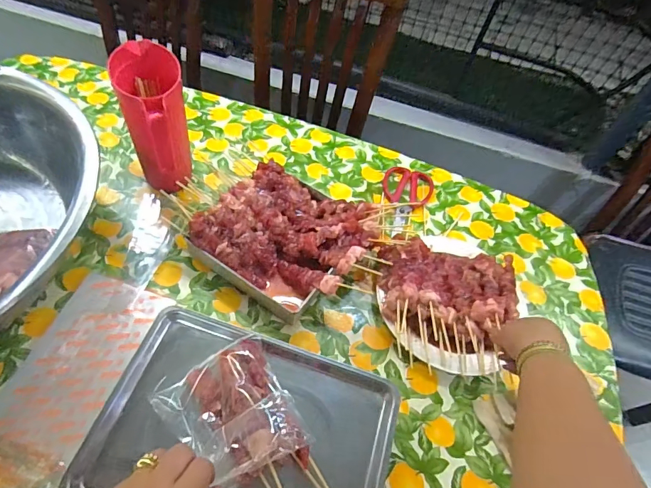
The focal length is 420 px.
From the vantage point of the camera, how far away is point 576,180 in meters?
1.28

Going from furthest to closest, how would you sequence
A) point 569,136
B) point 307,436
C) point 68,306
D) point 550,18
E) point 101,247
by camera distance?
point 569,136 → point 550,18 → point 101,247 → point 68,306 → point 307,436

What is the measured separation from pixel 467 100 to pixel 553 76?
0.23 m

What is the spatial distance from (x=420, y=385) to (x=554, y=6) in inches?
41.37

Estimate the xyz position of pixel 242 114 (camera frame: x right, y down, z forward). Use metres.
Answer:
(-0.193, -0.298, 0.955)

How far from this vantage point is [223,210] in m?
0.69

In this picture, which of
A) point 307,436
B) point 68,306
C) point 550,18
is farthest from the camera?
point 550,18

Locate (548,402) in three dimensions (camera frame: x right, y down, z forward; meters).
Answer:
(0.211, 0.151, 0.412)

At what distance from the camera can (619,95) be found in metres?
1.16

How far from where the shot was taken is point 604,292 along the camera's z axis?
1199mm

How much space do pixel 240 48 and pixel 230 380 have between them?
127.0 cm

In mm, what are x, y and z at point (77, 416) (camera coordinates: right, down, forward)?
(-333, 232, 543)

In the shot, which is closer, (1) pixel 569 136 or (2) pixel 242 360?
(2) pixel 242 360

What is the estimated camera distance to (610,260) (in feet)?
3.91

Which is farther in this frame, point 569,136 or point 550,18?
point 569,136

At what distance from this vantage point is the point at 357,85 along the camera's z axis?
1207 millimetres

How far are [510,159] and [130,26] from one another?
1.26 meters

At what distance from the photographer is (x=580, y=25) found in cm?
111.8

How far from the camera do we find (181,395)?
478mm

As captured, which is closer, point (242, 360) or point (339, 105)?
point (242, 360)

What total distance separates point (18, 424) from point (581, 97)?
56.99 inches

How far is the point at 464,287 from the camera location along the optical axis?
0.69 m

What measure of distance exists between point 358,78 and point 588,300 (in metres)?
0.80
